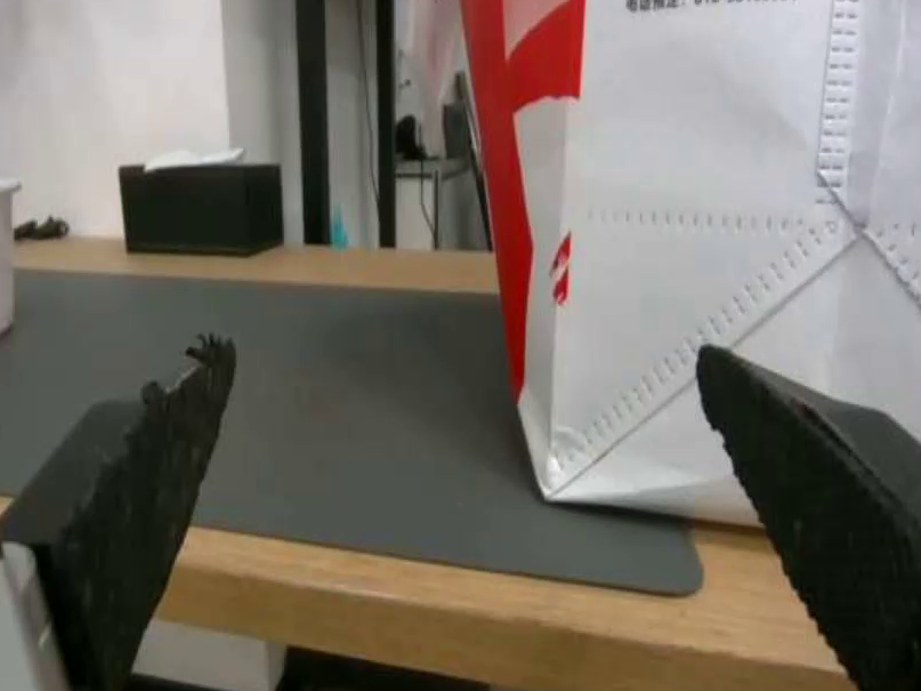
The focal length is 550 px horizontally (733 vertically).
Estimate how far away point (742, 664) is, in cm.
21.0
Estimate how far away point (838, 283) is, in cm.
21.5
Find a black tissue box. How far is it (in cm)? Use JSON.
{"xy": [205, 208], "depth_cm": 78.1}
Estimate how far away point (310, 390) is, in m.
0.385
